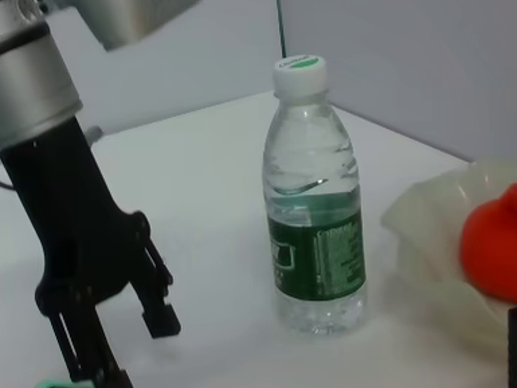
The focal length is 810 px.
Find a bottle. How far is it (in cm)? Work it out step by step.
Position in the image: (314, 220)
Edge pixels: (298, 55), (326, 333)
Size in pixels = sqrt((326 - 298)^2 + (333 - 55)^2) = 279 px
Physical size: about 17.8 cm
Depth = focal length * physical size / size in pixels = 810 * 17.8 / 279 = 51.7 cm
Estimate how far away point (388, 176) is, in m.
0.738
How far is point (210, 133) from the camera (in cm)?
90.9
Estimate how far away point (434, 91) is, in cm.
75.8
